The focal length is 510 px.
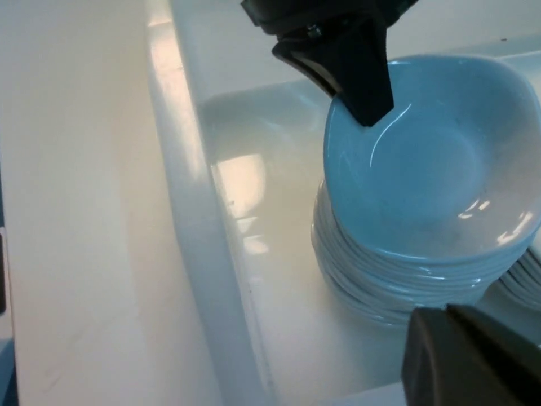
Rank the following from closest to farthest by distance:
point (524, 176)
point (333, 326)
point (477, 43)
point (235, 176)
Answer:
1. point (524, 176)
2. point (333, 326)
3. point (235, 176)
4. point (477, 43)

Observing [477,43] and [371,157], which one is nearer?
[371,157]

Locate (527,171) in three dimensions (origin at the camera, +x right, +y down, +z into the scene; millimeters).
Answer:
(154, -19, 314)

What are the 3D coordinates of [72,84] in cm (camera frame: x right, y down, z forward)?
(-22.1, -13.2, 56.9)

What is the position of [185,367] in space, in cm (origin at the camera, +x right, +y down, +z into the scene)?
(-6.7, 12.9, 39.9)

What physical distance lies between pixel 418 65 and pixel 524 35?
0.351m

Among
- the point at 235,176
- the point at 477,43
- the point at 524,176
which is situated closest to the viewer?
the point at 524,176

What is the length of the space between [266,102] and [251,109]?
0.71 inches

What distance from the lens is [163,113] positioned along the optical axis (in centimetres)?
35.4

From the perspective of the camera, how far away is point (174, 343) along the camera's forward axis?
40.9 cm

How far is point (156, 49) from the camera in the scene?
388mm

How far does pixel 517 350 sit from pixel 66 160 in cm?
49.3

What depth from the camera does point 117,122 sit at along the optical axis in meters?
0.538

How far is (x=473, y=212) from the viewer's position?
32.1 cm

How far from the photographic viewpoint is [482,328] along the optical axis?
99 mm

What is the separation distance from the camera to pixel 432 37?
1.843ft

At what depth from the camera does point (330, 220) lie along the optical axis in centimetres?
33.9

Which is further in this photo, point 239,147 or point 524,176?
point 239,147

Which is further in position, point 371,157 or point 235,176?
point 235,176

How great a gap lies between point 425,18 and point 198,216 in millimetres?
370

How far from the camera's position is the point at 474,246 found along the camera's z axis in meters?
0.302

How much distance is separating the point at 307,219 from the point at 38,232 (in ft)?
0.814

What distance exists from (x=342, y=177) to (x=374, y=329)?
161 mm
